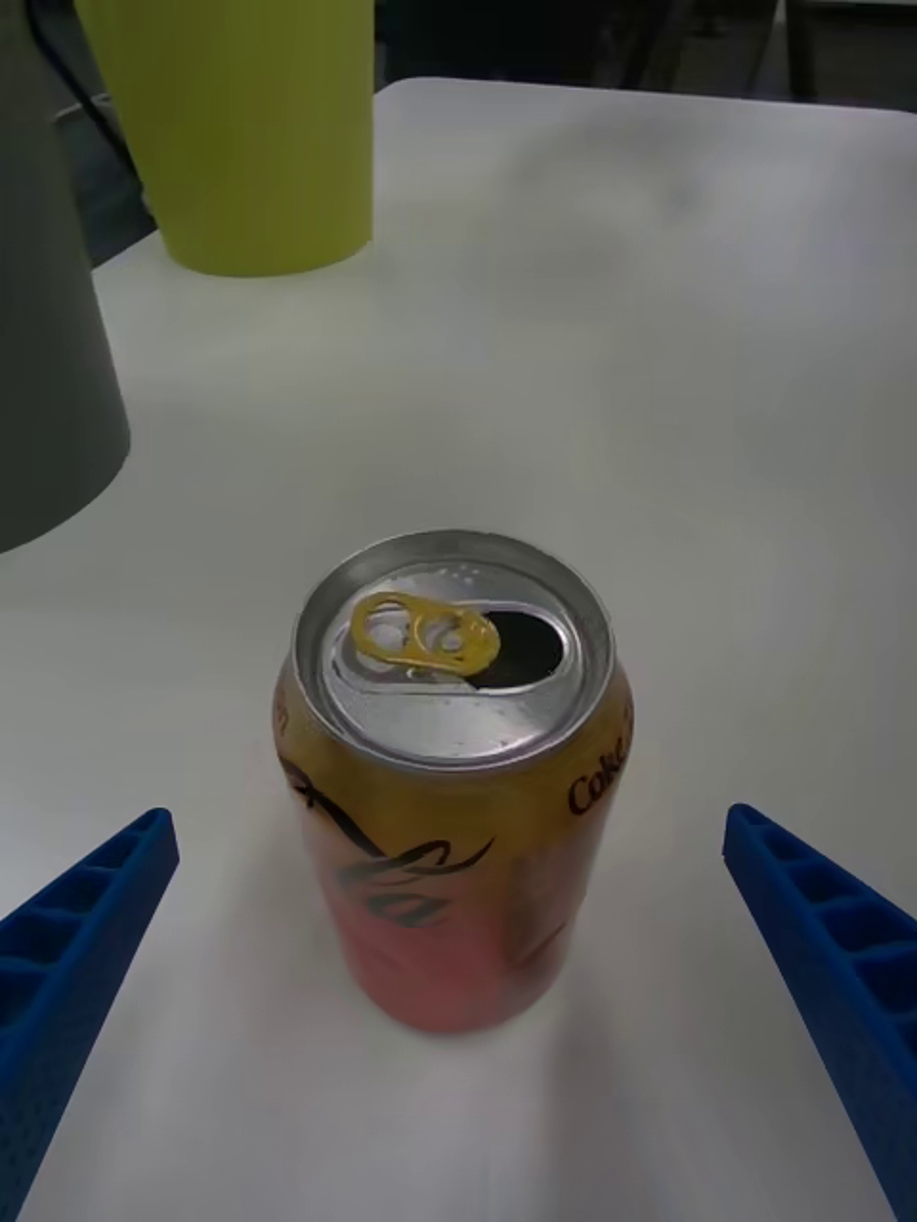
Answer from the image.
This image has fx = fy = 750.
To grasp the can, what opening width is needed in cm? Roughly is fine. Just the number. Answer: 6
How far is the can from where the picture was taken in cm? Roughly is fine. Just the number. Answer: 12
